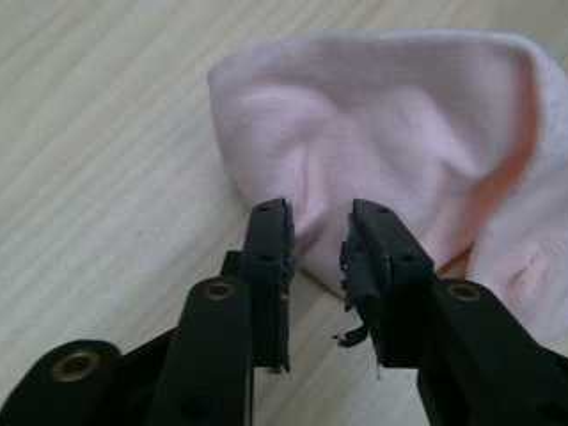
<question>Range to the spot at [410, 189] (mm)? Answer in JSON.</question>
<answer>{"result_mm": 102}</answer>
<question>Which of the spot at [325, 267] and the spot at [451, 347] is the camera farther from? Answer in JSON.</question>
<answer>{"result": "spot at [325, 267]"}</answer>
<question>In this photo, does the spot at [160, 267] lie less than 90 millimetres from the point the shot was taken from? Answer in JSON.</question>
<answer>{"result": false}</answer>
<question>Can you measure the spot at [451, 347] to the spot at [119, 57] (mm)? Answer in JSON.</question>
<answer>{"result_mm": 144}</answer>
<question>Does the spot at [291, 173] lie beyond 200 millimetres of the camera? Answer in JSON.</question>
<answer>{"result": false}</answer>
